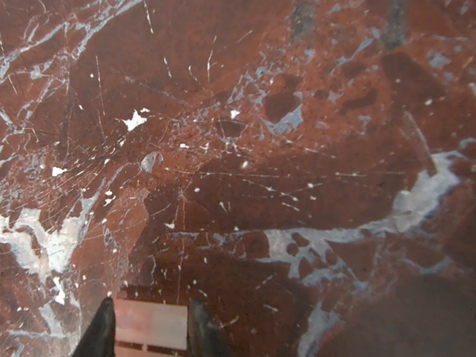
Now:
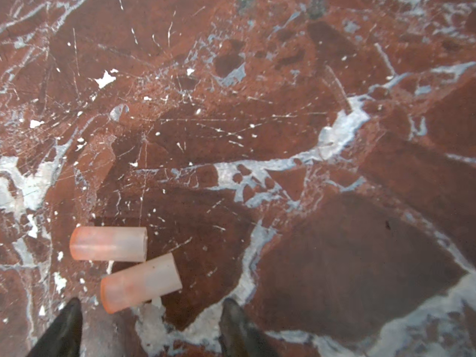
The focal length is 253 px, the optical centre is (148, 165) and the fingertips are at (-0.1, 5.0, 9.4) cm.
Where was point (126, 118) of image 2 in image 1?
[160, 169]
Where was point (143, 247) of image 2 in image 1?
[185, 332]
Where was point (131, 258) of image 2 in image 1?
[172, 344]
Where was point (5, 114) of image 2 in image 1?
[24, 159]
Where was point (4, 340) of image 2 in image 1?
out of view
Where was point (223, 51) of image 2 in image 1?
[275, 89]
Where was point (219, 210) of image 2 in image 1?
[270, 287]
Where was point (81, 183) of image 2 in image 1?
[111, 245]
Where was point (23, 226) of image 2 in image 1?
[49, 290]
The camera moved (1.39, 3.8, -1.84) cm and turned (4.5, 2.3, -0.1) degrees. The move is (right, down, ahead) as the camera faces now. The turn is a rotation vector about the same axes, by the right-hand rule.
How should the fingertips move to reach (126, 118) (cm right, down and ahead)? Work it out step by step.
Same point in image 1: (160, 169)
Lens distortion: small
With the camera's turn undone = (160, 169) rotated by (-4.5, -2.3, 0.1) degrees = (150, 189)
Disparity in y = 189 - 118 = 71 px
Pixels from centre = 189 - 165 = 24 px
Depth = (focal length * move down - pixels from centre * move ahead) / disparity = (253 * 3.8 - 24 * (-1.84)) / 71 = (961.4 - (-44.16)) / 71 = 1005.56 / 71 = 14.2 cm
Right of the camera = (x - centre x) * depth / focal length = (126 - 148) * 14.2 / 253 = -1.2 cm
Down from the camera = (y - centre y) * depth / focal length = (118 - 165) * 14.2 / 253 = -2.6 cm
Offset = (right, down, depth) - fingertips = (-1.2, -2.6, 14.2) - (-0.1, 5.0, 9.4) = (-1.1, -7.6, 4.8) cm
Would the fingertips close on that exact spot? no
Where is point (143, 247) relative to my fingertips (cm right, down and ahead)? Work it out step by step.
Same point in image 1: (185, 332)
Lens distortion: small
With the camera's turn undone = (185, 332) rotated by (-4.5, -2.3, 0.1) degrees = (176, 361)
Disparity in y = 361 - 247 = 114 px
Pixels from centre = 361 - 165 = 196 px
Depth = (focal length * move down - pixels from centre * move ahead) / disparity = (253 * 3.8 - 196 * (-1.84)) / 114 = (961.4 - (-360.64)) / 114 = 1322.04 / 114 = 11.6 cm
Right of the camera ~ -0.2 cm
Down from the camera ~ 3.5 cm
Offset = (right, down, depth) - fingertips = (-0.2, 3.5, 11.6) - (-0.1, 5.0, 9.4) = (-0.1, -1.5, 2.2) cm
Would the fingertips close on that exact spot? no
